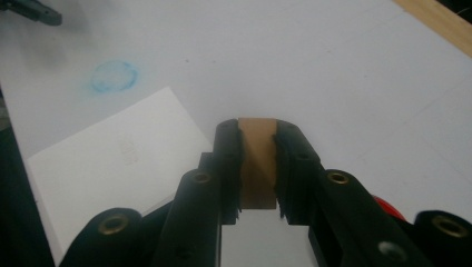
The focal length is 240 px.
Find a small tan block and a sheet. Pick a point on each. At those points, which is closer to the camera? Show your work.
Small tan block: at (258, 160), depth ≈ 9.5 cm
Sheet: at (111, 167), depth ≈ 22.1 cm
Depths: 9.5 < 22.1
Answer: small tan block
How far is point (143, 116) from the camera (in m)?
0.25
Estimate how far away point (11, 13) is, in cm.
29.9
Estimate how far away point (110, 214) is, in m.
0.06
